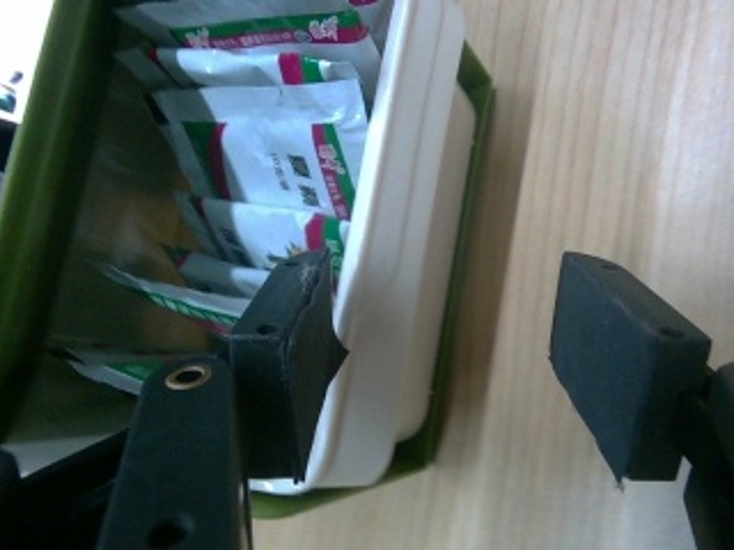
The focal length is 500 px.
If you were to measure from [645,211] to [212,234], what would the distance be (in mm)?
129

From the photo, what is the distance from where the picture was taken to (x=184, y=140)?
159mm

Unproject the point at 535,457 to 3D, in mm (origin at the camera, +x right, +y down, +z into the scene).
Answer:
(46, 50, 134)

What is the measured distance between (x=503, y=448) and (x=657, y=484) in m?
0.046

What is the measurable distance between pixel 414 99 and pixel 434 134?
0.036 feet

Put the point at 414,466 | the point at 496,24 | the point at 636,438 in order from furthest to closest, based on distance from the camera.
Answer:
1. the point at 496,24
2. the point at 414,466
3. the point at 636,438

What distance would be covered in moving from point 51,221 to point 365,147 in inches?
3.09

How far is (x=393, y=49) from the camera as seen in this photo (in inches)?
4.55

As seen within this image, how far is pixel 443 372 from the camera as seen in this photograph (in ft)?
0.558

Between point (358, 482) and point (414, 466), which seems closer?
point (358, 482)

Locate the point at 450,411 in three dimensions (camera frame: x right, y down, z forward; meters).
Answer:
(0.028, 0.046, 0.167)

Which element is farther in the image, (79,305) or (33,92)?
(79,305)

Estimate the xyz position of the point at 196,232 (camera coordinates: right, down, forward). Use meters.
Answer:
(-0.057, -0.014, 0.172)

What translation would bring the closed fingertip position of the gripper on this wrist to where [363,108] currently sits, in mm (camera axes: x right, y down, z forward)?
(-18, -47, 5)

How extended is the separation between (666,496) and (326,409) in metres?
0.074

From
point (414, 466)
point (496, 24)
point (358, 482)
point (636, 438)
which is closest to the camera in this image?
point (636, 438)

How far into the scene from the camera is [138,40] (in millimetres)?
147

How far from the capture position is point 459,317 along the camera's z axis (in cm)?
17.3

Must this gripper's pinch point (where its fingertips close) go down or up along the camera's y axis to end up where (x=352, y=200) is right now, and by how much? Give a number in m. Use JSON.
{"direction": "up", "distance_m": 0.026}

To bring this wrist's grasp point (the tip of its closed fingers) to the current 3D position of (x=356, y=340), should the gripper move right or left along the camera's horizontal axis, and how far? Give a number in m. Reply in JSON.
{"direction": "left", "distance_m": 0.019}

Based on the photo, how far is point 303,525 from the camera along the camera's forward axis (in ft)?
0.787

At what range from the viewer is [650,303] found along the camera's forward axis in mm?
74

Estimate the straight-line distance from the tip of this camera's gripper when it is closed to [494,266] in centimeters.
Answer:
5.7

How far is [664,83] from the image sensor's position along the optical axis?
12.2 centimetres

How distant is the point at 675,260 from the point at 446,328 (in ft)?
0.249

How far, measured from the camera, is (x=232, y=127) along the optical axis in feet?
0.473
